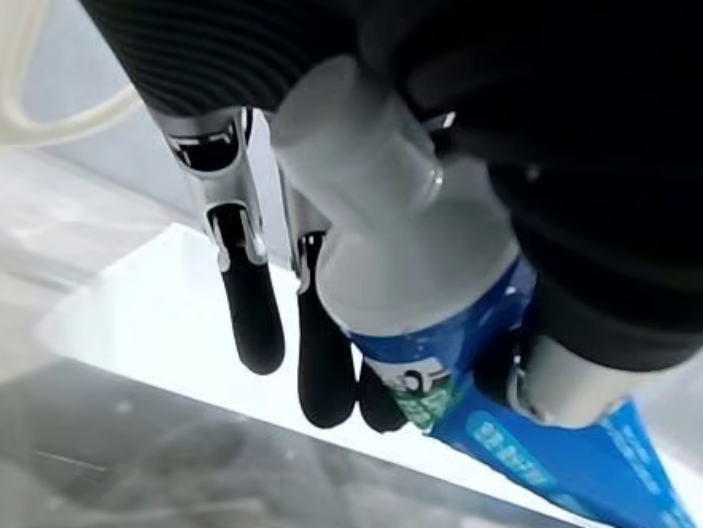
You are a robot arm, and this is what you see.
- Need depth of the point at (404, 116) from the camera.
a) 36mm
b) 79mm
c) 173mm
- b
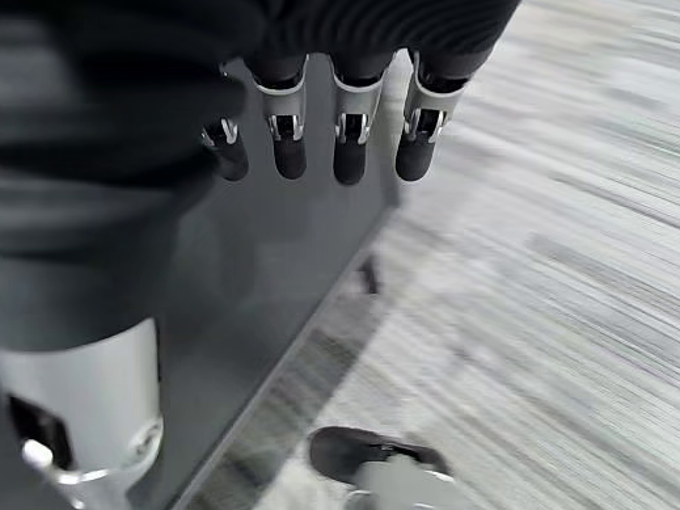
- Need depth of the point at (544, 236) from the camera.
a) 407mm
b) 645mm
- b
